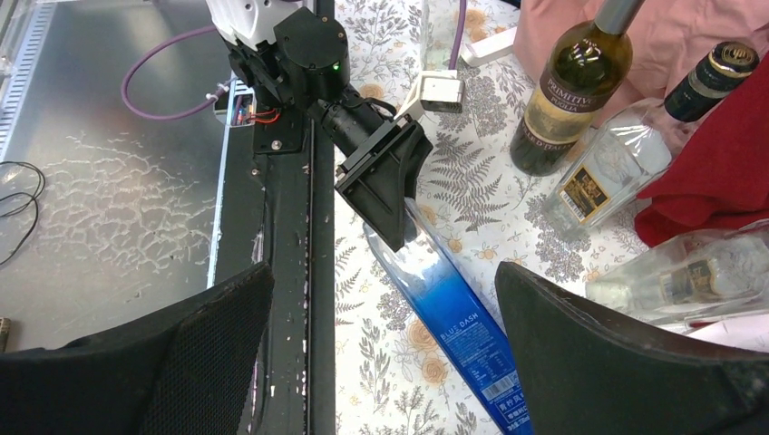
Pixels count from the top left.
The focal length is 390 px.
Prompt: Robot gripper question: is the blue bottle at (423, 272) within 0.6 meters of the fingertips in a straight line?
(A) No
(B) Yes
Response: B

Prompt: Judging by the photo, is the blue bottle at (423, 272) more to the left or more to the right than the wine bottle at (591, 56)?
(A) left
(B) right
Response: A

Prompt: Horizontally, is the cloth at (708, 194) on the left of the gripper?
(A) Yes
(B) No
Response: B

